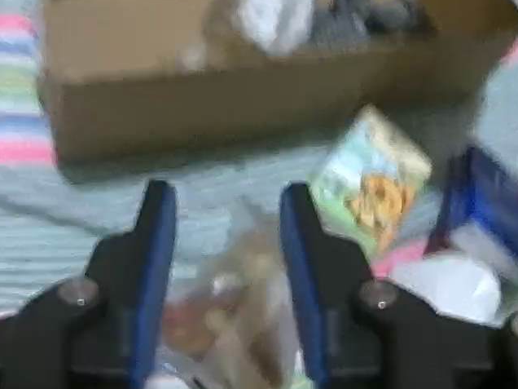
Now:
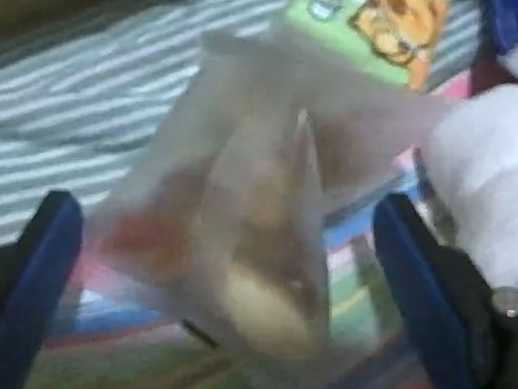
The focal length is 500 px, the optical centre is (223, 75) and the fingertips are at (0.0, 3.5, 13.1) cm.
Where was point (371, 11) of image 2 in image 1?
[361, 197]
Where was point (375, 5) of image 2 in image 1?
[364, 193]
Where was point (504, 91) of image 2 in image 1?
[443, 257]
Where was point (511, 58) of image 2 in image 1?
[455, 235]
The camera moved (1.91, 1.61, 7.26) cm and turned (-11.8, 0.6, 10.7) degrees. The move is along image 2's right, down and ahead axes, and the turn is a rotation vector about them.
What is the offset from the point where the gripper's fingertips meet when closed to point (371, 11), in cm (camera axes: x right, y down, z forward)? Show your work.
Same point in image 1: (361, 197)
Lens distortion: too large to triangulate
Depth by eye ≈ 13.8 cm
Right of the camera = (x − centre x) × depth ÷ focal length = (371 − 223) × 13.8 ÷ 500 = 4.1 cm
Down from the camera = (y − centre y) × depth ÷ focal length = (11 − 75) × 13.8 ÷ 500 = -1.8 cm
Offset = (right, down, depth) − fingertips = (4.1, -1.8, 13.8) − (0.0, 3.5, 13.1) = (4.1, -5.3, 0.7) cm
Between the fingers? no
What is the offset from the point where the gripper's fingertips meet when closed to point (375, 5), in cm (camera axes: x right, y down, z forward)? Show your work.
Same point in image 1: (364, 193)
Lens distortion: too large to triangulate
Depth by eye ≈ 13.9 cm
Right of the camera ≈ 4.4 cm
Down from the camera ≈ -2.0 cm
Offset = (right, down, depth) − fingertips = (4.4, -2.0, 13.9) − (0.0, 3.5, 13.1) = (4.4, -5.5, 0.8) cm
Between the fingers? no
